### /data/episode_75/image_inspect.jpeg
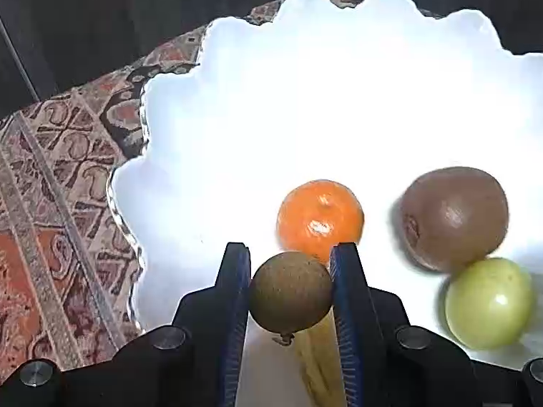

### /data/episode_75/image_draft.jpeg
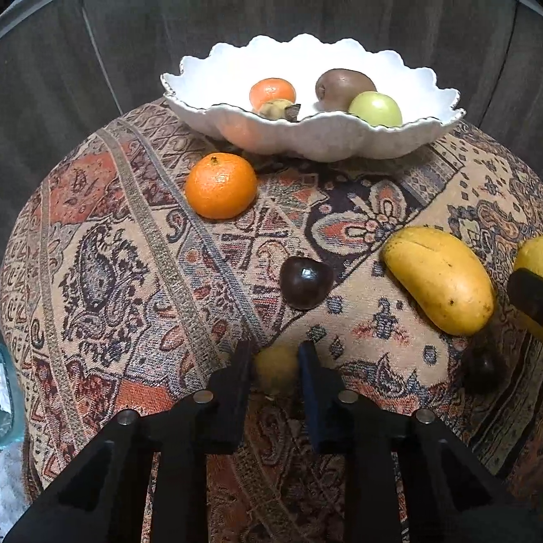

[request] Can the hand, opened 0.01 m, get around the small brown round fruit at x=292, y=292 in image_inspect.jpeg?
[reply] no
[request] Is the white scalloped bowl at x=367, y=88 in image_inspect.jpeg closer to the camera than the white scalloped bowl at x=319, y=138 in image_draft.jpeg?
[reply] no
